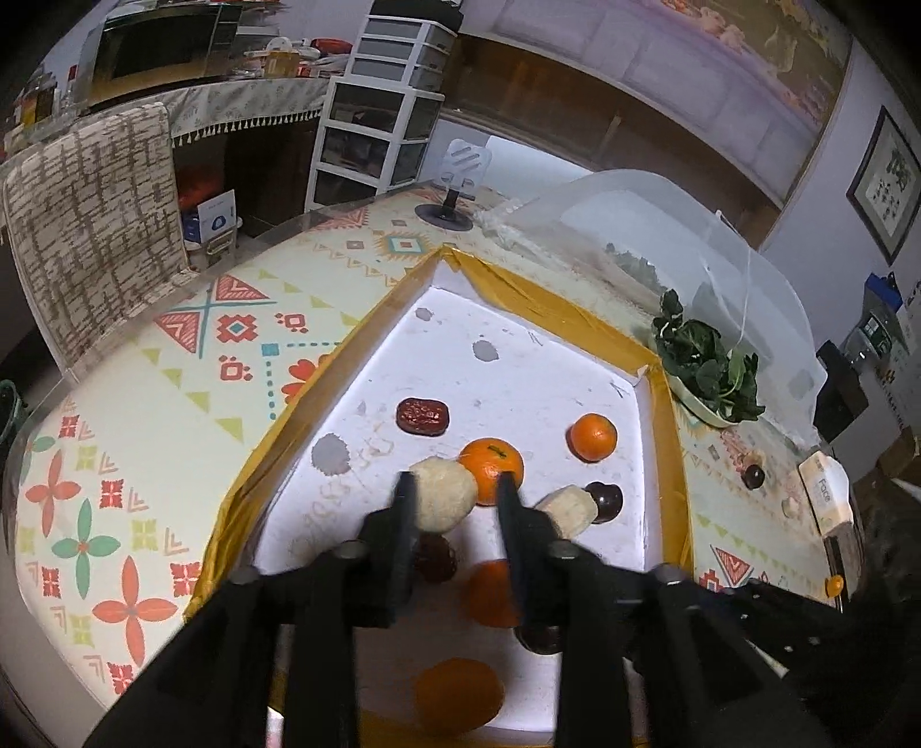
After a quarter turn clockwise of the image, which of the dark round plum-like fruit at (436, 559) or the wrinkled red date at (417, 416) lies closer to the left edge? the dark round plum-like fruit
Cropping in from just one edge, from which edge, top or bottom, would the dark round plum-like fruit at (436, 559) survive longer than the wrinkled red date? top
